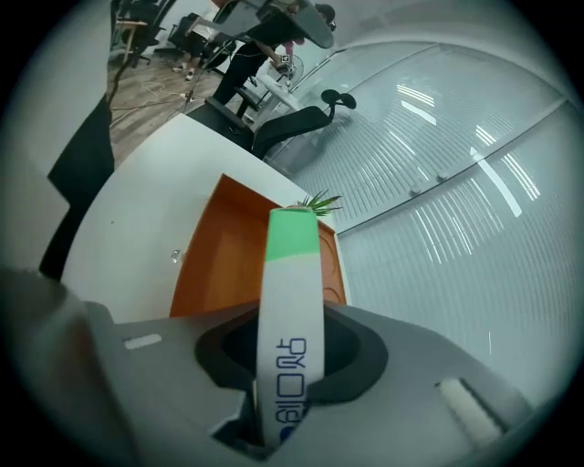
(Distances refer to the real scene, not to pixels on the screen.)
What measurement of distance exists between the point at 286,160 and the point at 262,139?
391mm

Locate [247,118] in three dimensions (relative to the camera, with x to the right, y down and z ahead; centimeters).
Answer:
(-71.9, -178.3, 176.2)

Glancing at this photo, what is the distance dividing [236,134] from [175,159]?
81.8 cm

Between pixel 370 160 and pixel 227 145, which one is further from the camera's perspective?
pixel 370 160

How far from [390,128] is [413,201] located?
0.42 meters

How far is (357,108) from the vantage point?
68.3 centimetres

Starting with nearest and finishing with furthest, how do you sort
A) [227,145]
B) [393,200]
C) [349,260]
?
[227,145] < [393,200] < [349,260]

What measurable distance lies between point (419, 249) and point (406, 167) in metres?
0.31

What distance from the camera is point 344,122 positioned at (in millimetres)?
743

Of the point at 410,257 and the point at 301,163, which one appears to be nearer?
the point at 410,257

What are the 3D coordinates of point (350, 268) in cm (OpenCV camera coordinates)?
(21.5, 14.2, 48.2)

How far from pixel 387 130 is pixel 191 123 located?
2.566 feet

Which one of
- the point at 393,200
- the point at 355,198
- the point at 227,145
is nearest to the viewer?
the point at 227,145

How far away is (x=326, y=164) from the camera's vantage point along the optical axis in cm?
75.9

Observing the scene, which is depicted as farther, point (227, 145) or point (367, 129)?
point (367, 129)

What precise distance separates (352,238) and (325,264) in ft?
1.07

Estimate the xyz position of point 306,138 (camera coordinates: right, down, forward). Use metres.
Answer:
(0.109, -0.785, 1.037)

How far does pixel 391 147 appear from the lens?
1.550ft

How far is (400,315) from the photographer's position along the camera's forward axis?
311mm

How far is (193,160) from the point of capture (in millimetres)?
221

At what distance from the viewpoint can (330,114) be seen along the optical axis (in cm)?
74.0

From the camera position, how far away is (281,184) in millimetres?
398

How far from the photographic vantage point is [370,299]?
39.3 centimetres
